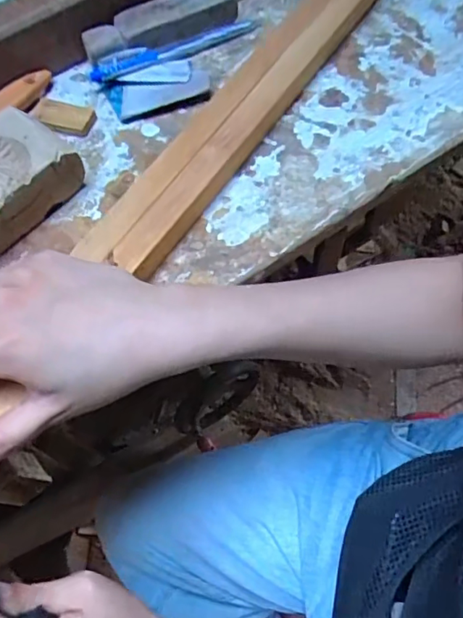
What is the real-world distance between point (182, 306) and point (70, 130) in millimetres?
183

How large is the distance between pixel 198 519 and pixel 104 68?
41.6 centimetres

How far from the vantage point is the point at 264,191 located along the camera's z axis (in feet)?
1.138

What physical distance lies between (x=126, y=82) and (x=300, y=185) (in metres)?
0.155

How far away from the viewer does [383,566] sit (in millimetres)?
385

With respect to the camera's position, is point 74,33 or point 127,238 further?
point 74,33

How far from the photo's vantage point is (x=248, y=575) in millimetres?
507

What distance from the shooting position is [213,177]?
1.060 ft

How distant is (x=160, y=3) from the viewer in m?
0.394

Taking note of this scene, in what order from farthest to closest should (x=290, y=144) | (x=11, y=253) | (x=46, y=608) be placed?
1. (x=290, y=144)
2. (x=11, y=253)
3. (x=46, y=608)

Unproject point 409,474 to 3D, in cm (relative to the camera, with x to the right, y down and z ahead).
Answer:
(13.9, 13.0, 42.3)

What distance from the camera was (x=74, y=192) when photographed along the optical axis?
0.347 metres

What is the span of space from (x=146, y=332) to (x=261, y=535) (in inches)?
12.41

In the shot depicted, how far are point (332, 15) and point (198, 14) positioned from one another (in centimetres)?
9.9

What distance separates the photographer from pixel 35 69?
0.392 meters

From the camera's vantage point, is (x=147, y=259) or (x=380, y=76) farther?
(x=380, y=76)

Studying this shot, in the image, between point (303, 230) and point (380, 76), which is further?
point (380, 76)

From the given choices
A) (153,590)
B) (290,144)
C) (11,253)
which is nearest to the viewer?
(11,253)

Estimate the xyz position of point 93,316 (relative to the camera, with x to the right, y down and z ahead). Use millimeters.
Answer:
(-67, 4, 255)

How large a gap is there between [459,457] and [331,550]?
0.135 m

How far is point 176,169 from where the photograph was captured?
1.089 ft

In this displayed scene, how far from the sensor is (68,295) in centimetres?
25.7

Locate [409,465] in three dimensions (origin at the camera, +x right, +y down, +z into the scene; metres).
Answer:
(0.141, 0.125, 0.428)
